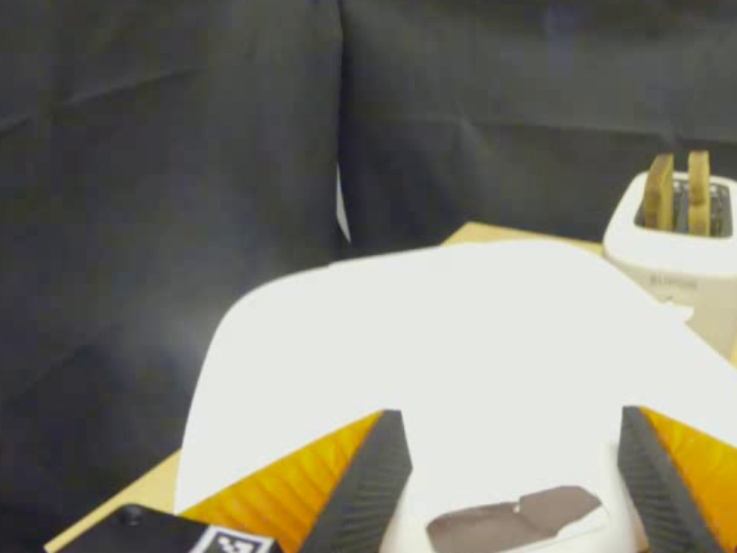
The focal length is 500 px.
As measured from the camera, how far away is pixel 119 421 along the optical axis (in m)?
0.77

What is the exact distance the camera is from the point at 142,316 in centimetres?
76.5

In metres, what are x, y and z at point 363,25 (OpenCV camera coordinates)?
(-0.037, -0.550, 0.837)

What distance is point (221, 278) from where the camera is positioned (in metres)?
0.85

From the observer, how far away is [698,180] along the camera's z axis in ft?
1.19

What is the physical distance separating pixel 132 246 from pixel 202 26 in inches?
16.36

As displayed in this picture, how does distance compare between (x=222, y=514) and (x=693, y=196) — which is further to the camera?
(x=693, y=196)

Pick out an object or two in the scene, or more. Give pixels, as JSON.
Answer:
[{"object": "closed white rice cooker", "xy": [468, 380]}]

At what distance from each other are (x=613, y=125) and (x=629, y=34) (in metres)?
0.17

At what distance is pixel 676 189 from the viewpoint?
1.391 ft

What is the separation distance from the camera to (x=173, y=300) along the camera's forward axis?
800mm

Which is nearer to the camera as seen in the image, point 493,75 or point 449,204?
point 493,75

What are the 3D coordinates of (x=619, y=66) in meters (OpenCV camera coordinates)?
(0.366, -0.361, 0.594)

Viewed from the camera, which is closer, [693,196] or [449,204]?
[693,196]

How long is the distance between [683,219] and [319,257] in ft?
2.35

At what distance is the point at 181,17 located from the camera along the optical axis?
0.65 m

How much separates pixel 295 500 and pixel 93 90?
29.01 inches

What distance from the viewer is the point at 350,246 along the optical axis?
1.14 m
